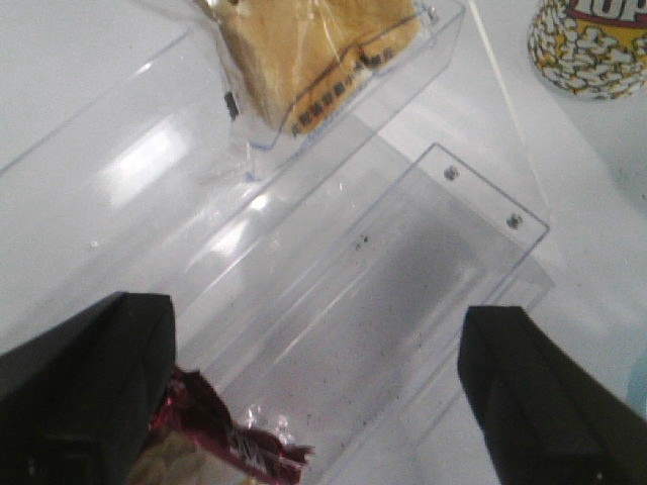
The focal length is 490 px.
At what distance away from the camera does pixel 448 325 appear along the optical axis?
27.9cm

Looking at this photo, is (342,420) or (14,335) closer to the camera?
(342,420)

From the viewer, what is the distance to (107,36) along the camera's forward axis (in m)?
0.383

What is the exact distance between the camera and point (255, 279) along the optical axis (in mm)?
295

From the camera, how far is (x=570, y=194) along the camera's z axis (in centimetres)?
30.8

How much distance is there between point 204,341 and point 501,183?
0.668ft

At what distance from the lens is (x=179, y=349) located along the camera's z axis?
0.914ft

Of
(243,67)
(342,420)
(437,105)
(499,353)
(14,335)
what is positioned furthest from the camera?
(437,105)

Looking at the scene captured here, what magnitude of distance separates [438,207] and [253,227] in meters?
0.116

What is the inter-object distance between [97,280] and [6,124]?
14.7 centimetres

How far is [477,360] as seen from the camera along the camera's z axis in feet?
0.324

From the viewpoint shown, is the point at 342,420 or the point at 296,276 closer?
the point at 342,420

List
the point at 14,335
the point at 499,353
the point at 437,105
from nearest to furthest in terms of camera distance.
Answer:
1. the point at 499,353
2. the point at 14,335
3. the point at 437,105

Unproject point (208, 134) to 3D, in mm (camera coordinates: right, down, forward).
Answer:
(-79, -58, 339)

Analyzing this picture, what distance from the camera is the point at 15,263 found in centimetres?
30.6

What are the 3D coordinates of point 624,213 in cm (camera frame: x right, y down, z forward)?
(18.0, -0.4, 30.1)

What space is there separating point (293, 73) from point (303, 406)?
173 mm

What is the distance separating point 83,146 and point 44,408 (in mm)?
306

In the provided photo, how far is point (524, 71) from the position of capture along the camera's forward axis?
34.9 centimetres

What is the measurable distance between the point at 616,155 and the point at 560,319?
0.389 ft

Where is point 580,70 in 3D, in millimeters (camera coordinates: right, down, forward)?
(162, -95, 316)

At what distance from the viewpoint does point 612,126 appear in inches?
12.85
